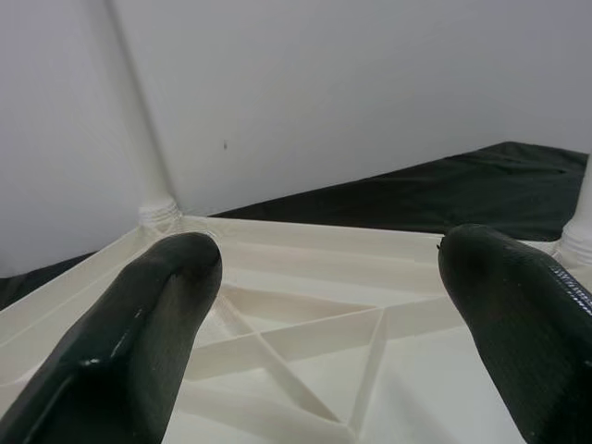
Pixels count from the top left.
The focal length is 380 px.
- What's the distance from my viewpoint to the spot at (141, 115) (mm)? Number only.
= 494
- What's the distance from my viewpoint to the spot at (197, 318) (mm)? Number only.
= 88
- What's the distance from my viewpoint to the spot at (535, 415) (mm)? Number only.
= 67
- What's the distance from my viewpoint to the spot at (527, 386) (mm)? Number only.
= 69
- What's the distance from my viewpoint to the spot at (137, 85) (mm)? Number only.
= 482
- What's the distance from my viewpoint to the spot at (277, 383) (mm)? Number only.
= 247
